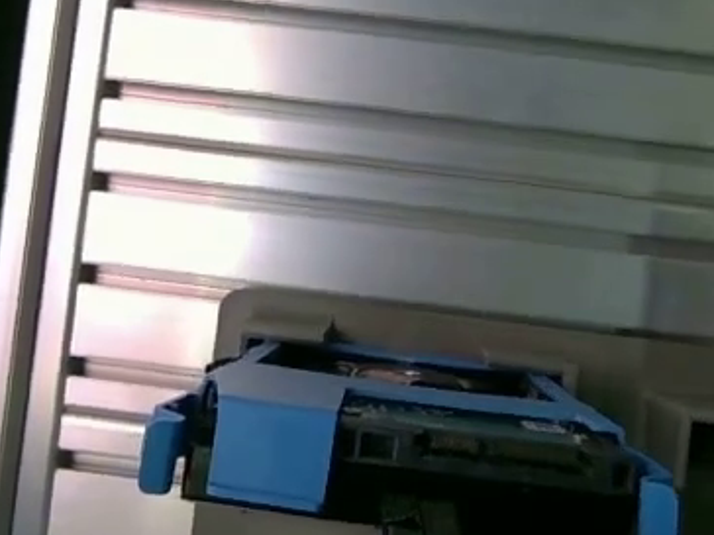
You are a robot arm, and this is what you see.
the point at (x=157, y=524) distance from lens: 33.4 centimeters
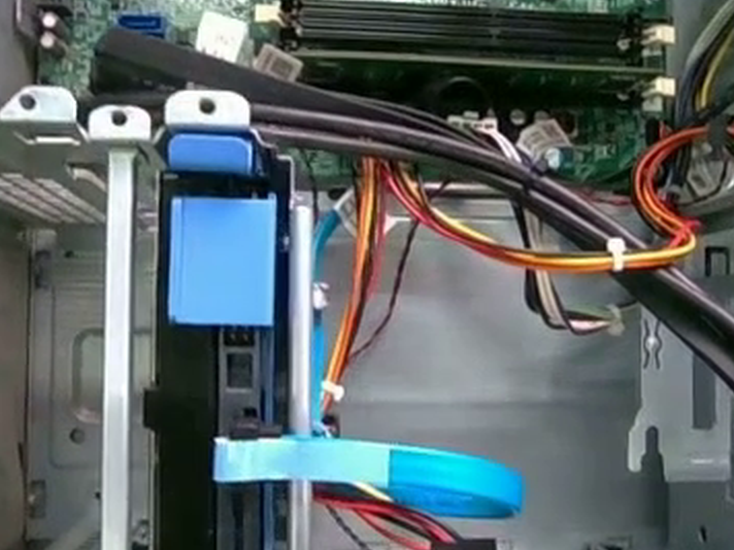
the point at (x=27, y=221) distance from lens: 29.5 centimeters
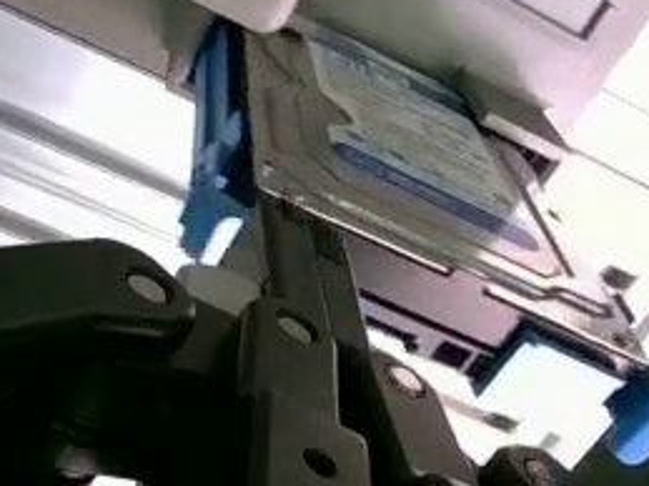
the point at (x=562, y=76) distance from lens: 35.2 centimeters
